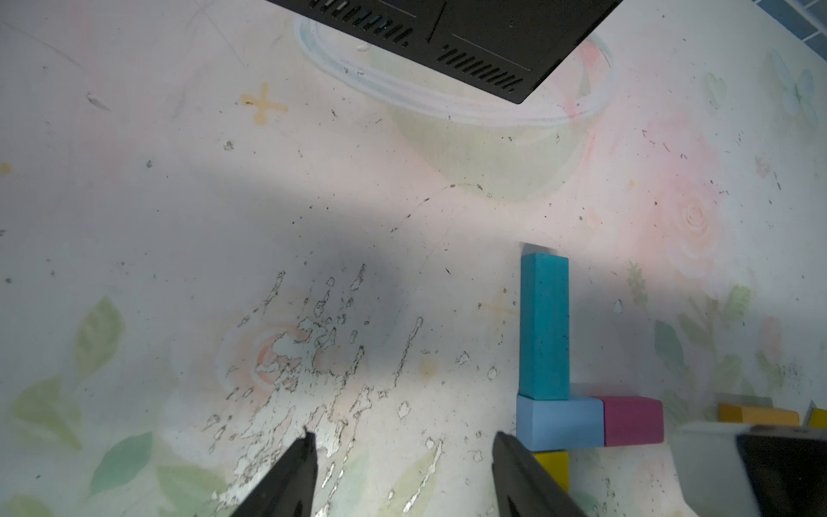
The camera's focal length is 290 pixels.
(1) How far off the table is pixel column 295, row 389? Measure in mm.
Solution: Its height is 0 mm.
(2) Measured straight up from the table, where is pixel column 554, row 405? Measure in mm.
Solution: It's 16 mm up.
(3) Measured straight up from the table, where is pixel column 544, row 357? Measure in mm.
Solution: It's 15 mm up.
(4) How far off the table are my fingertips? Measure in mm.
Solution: I'd estimate 73 mm.
